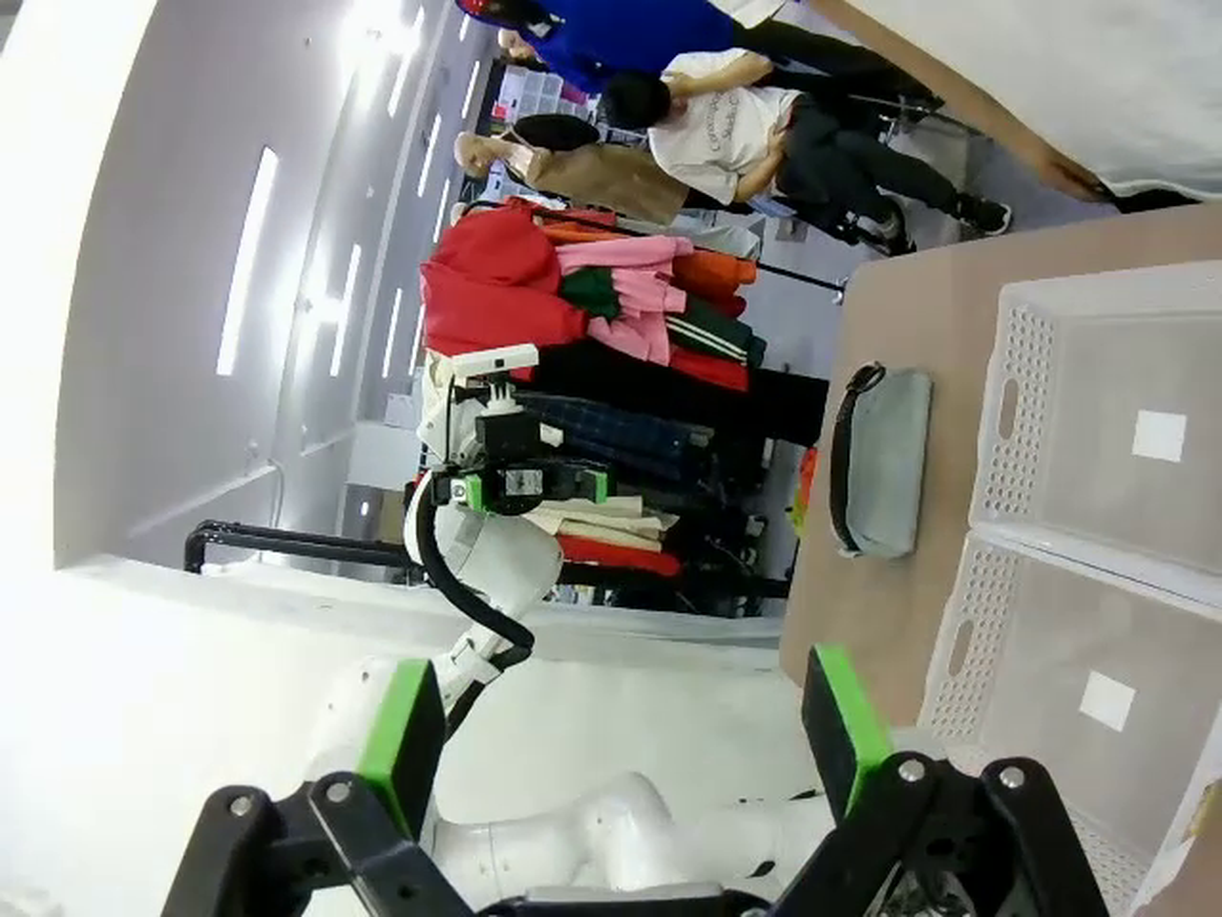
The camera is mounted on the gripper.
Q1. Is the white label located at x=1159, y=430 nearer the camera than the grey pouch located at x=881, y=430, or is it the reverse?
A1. The white label

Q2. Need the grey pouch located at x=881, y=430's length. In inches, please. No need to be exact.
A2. 8 in

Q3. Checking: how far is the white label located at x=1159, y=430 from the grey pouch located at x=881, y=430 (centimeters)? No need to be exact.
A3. 35 cm

